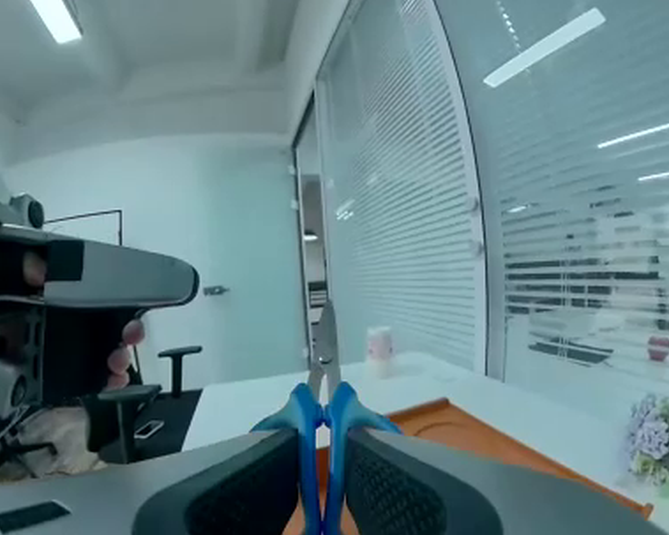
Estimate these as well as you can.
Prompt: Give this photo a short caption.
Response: Gripper holding scissors in an office

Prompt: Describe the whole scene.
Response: A gripper holds a pair of blue-handled scissors above a white table with an orange-brown tray on it. Glass panels with white blinds run along the right side, and purple flowers sit near the right edge. On the left, a hand holds another grey device, with a black office chair behind it.

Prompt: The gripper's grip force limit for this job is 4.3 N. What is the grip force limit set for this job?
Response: 4.3 N

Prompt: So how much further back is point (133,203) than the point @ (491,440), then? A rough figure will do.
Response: 1.8 meters

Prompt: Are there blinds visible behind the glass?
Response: Yes, there are.

